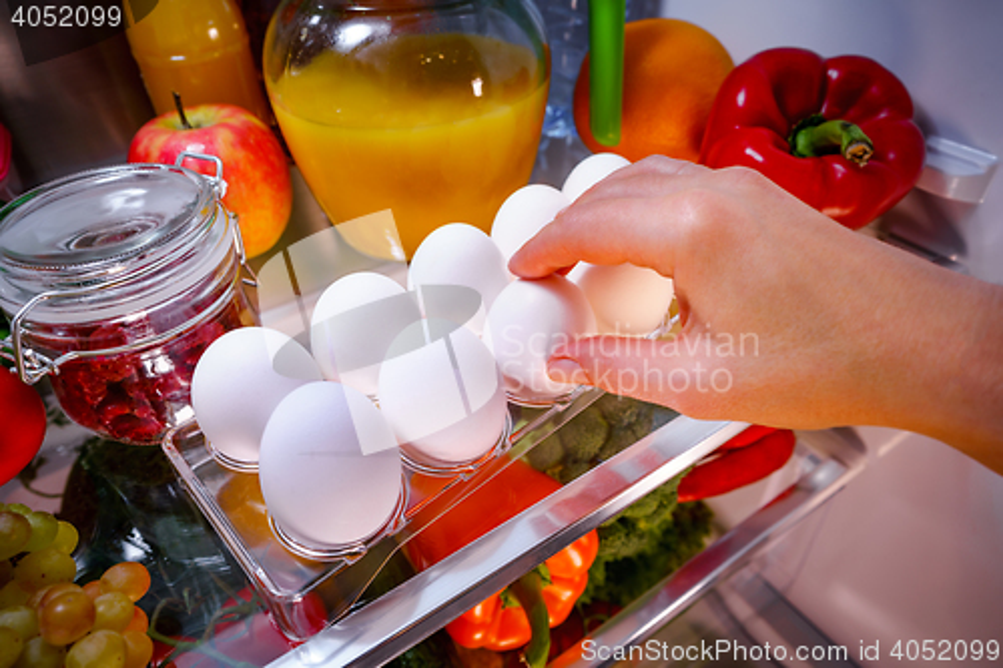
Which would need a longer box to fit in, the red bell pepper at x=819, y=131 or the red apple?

The red bell pepper

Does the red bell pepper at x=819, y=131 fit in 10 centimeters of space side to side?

Yes

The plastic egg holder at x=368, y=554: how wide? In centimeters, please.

10.0 centimeters

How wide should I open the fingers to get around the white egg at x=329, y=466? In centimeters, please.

4.2 centimeters

